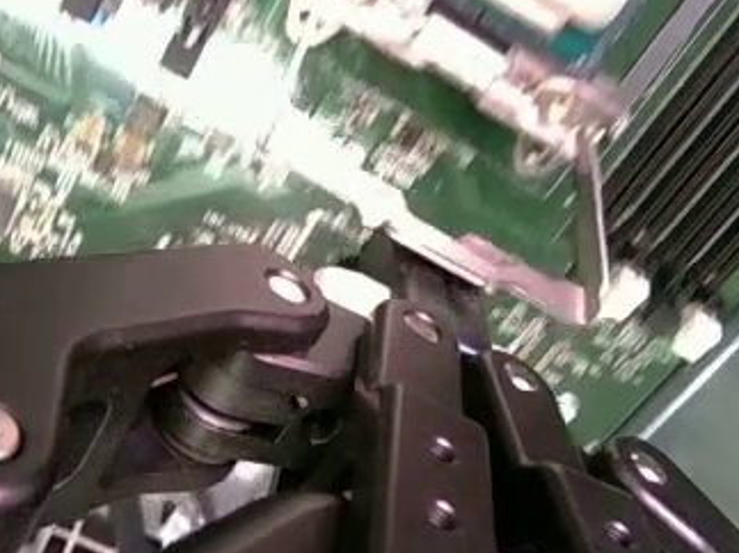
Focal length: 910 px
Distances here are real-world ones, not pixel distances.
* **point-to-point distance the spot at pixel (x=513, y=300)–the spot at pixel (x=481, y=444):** 12.3 cm
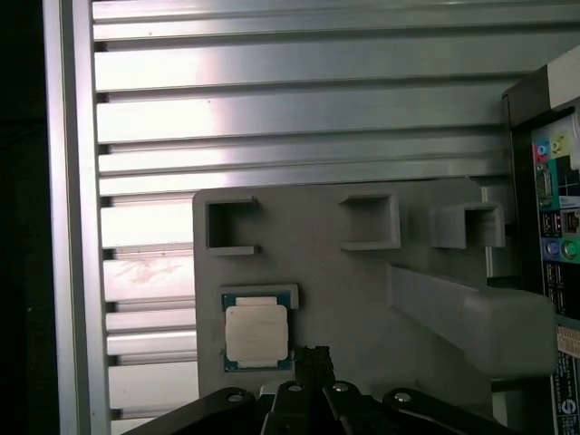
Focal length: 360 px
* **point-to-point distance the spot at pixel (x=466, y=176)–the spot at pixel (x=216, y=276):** 20.6 cm
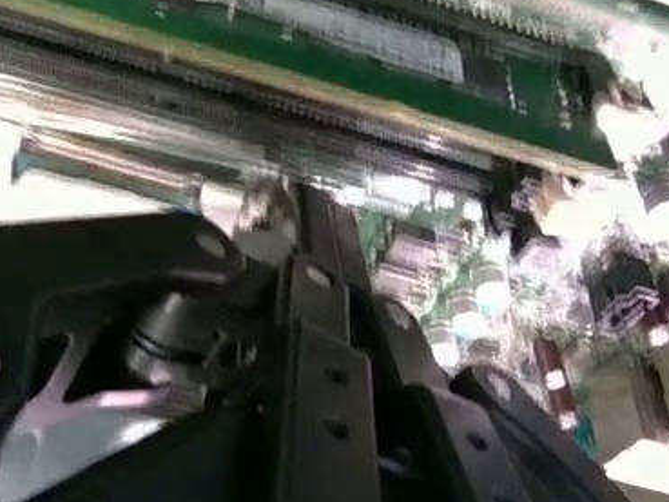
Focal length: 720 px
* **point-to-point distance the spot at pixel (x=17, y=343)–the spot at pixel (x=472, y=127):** 7.0 cm
